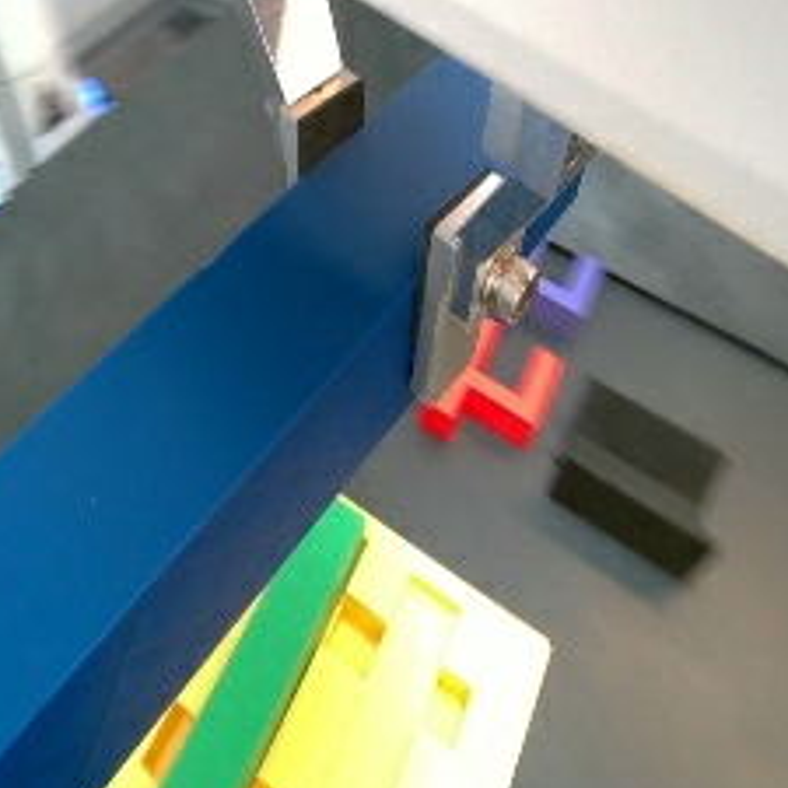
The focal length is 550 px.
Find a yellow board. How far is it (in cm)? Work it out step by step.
Pixel: (401, 737)
Endpoints: (300, 691), (508, 783)
Size in the image = √((508 - 300)² + (783 - 691)²) = 227 px
Actual size ≈ 13.1 cm
Distance = focal length · actual size / size in the image = 550 · 13.1 / 227 = 31.7 cm
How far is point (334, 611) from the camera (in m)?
0.37
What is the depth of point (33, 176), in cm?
39.7
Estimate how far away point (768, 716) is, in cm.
39.0
